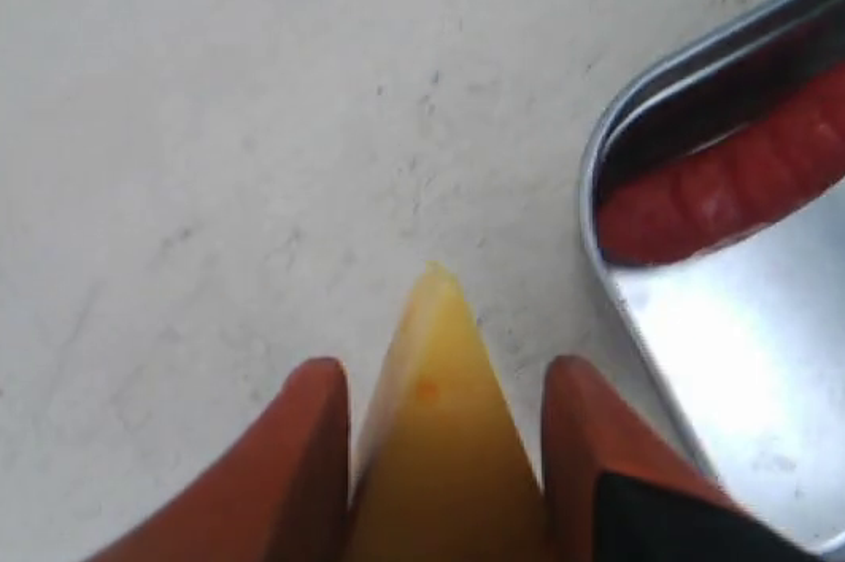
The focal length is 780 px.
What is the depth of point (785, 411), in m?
0.23
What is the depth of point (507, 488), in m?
0.11
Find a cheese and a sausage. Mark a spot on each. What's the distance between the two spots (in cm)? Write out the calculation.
Cheese: pixel (447, 488), depth ≈ 10.9 cm
Sausage: pixel (740, 170), depth ≈ 21.3 cm
Difference in the image plane ≈ 9.5 cm
Depth difference = 21.3 − 10.9 = 10.4 cm
Straight-line distance = √(difference in the image plane² + depth difference²) = √(9.5² + 10.4²) = 14.1 cm
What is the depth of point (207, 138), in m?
0.24
